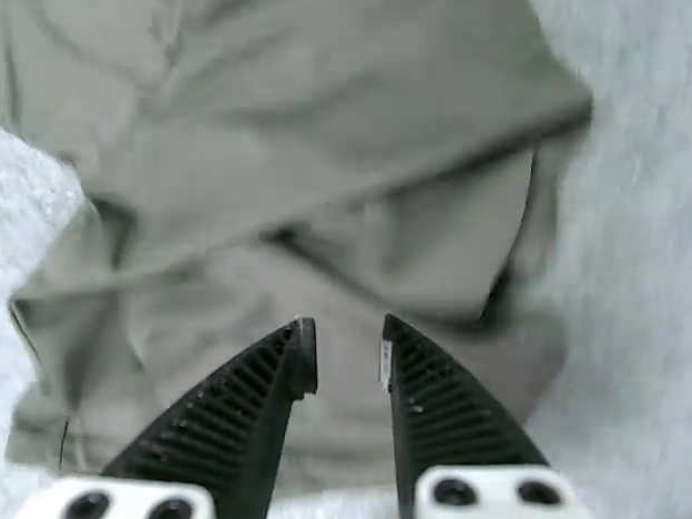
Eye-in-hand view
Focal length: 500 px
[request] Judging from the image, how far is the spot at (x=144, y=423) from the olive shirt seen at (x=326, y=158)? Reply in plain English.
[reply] The estimated distance from the olive shirt seen at (x=326, y=158) to the spot at (x=144, y=423) is 17.0 centimeters.
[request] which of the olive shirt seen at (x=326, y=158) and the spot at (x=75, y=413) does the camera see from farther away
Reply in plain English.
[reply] Checking the olive shirt seen at (x=326, y=158) against the spot at (x=75, y=413), the farther from the camera turns out to be the spot at (x=75, y=413).
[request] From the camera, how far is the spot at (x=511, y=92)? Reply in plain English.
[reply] The z-distance from the camera to the spot at (x=511, y=92) is 21.8 centimeters.
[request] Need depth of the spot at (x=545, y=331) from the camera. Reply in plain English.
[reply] In camera coordinates, the spot at (x=545, y=331) has a depth of 24.7 centimeters.
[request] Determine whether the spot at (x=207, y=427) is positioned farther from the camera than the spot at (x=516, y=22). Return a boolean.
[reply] false
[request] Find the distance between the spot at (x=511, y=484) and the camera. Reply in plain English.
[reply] The distance from the camera to the spot at (x=511, y=484) is 7.5 centimeters.
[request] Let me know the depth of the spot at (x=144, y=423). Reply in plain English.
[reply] By my estimate, the spot at (x=144, y=423) is 26.7 centimeters from the camera.
